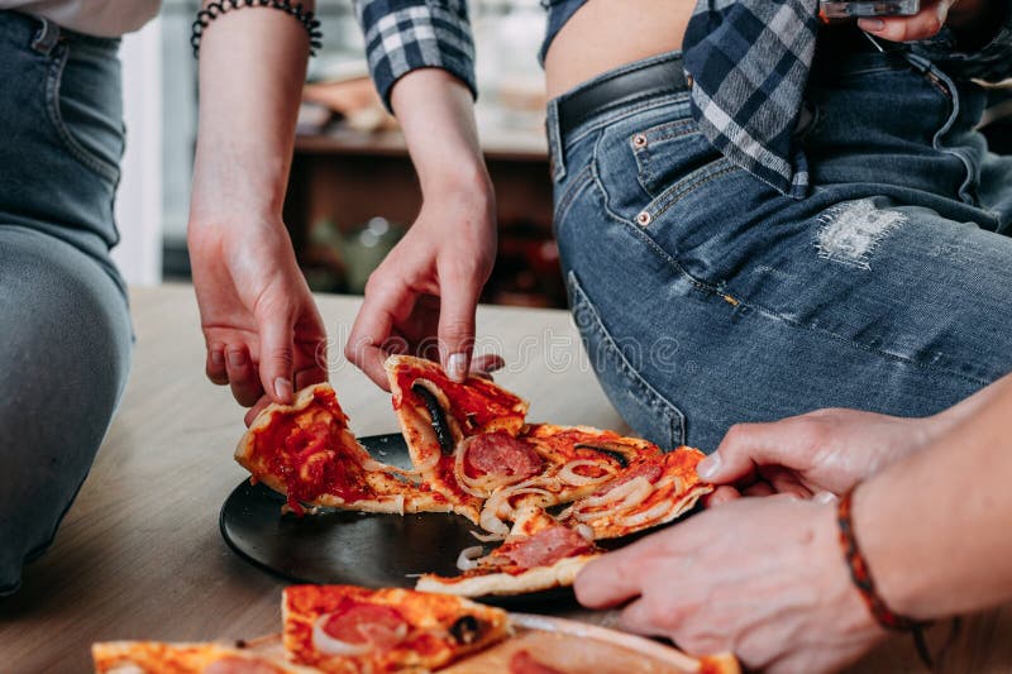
deeper of the salami slice at pixel column 545, row 548 and the pizza at pixel column 478, row 477	pizza
z offset the point at column 354, row 496 from the pizza slice at pixel column 385, row 629 (centimeters)	23.6
the beaded bracelet at pixel column 873, row 593 vs the black round plate farther	black round plate
the point at column 495, row 447 camera range (centimeters)	115.8
the point at column 930, row 68 z distance from camera (centimeters)	117.7
the point at column 773, row 543 camera depth (centimeters)	80.2
the pizza at pixel column 478, row 477 distance from the pizza slice at pixel column 385, row 629 (centimeters)	28.4
the black round plate at pixel column 356, row 538 to the salami slice at pixel column 545, row 548 straight line (centimeters)	13.1
